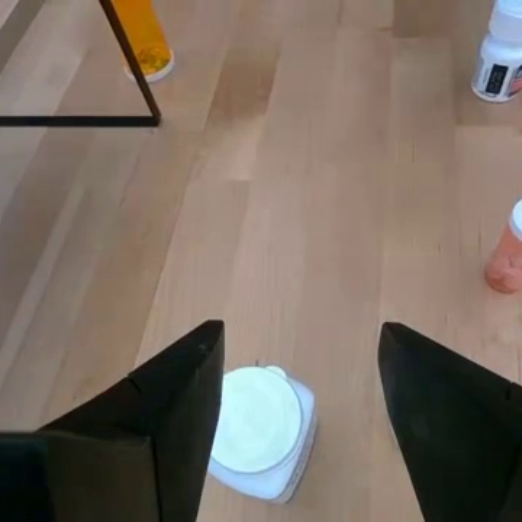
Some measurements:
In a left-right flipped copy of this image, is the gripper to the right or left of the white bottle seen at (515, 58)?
right
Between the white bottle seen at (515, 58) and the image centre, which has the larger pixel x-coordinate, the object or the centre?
the object
